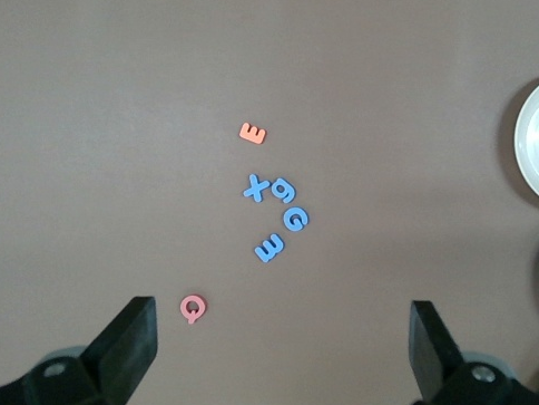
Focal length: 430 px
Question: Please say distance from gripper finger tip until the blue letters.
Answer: 432 mm

